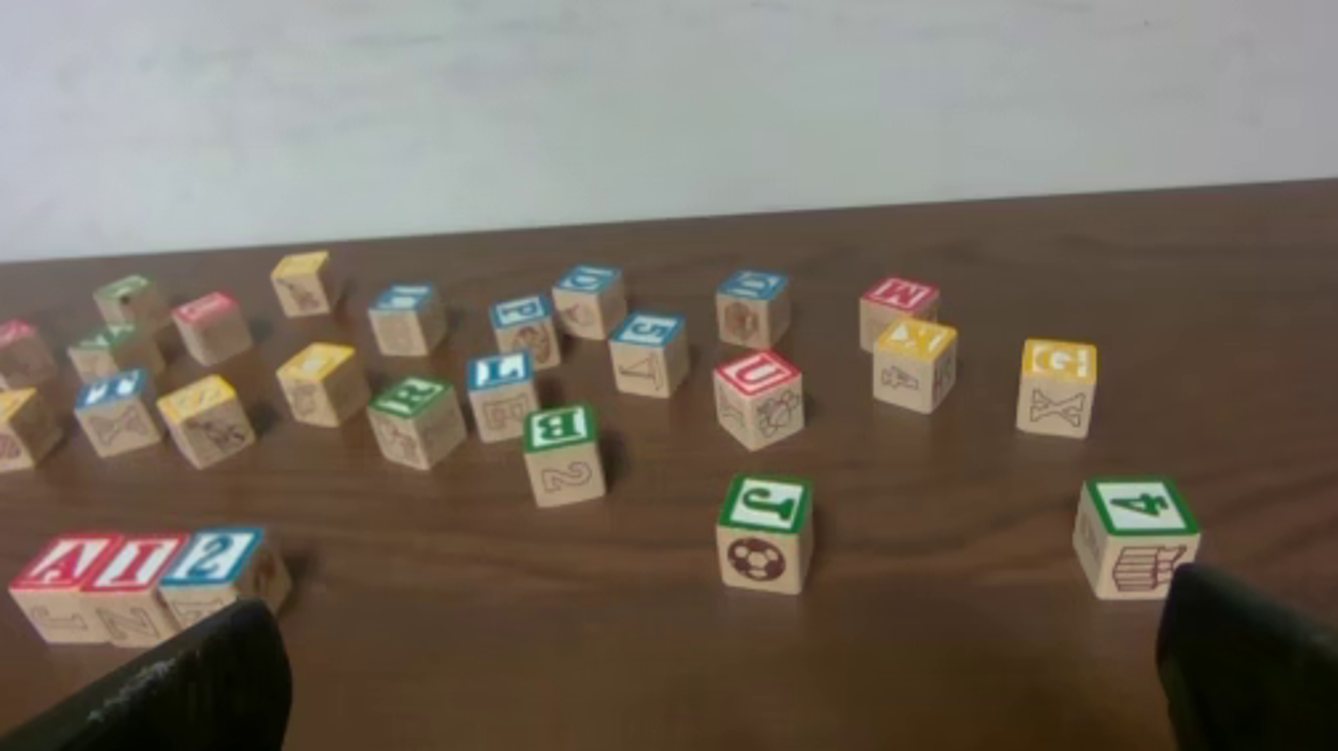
the block located at (x=1137, y=526) grip opening: 0.041 m.
the block located at (x=1137, y=526) depth: 0.288 m.
